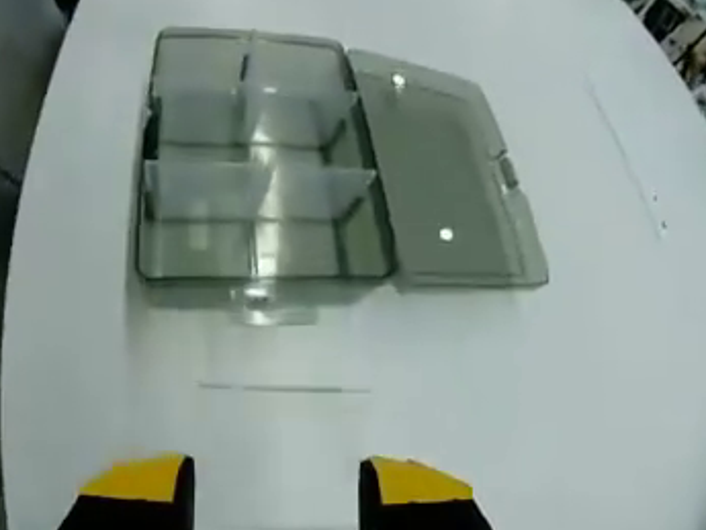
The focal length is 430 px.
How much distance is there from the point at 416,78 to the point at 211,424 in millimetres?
256

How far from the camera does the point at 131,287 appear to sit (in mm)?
197

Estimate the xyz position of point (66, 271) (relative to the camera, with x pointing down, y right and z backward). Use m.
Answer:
(0.003, -0.145, -0.187)

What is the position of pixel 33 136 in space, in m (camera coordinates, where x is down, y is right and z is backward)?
(-0.082, -0.194, -0.206)

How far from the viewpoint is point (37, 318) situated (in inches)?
6.80

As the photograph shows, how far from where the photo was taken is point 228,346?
204 mm

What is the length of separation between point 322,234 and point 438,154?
0.315 feet

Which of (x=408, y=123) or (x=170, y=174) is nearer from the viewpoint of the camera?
(x=170, y=174)

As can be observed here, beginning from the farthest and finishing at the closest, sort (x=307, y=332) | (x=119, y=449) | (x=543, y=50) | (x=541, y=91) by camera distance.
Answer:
(x=543, y=50)
(x=541, y=91)
(x=307, y=332)
(x=119, y=449)

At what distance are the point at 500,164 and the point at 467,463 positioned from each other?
0.19 meters

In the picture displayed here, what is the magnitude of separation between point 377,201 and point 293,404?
10.9 centimetres

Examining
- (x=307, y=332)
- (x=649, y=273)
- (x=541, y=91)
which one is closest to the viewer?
(x=307, y=332)

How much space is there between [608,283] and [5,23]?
50.6 centimetres

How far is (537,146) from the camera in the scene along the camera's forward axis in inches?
14.17

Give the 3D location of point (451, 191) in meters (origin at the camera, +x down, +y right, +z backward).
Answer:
(-0.045, 0.062, -0.264)

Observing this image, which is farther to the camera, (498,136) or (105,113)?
(498,136)

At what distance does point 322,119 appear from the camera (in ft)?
0.79

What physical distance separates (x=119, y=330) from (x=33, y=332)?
1.83 inches

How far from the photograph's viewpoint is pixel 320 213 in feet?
0.81

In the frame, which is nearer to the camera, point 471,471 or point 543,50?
point 471,471

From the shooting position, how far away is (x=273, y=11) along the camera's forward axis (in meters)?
0.32

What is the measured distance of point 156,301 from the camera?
0.654 ft

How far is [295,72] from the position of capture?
0.26 meters
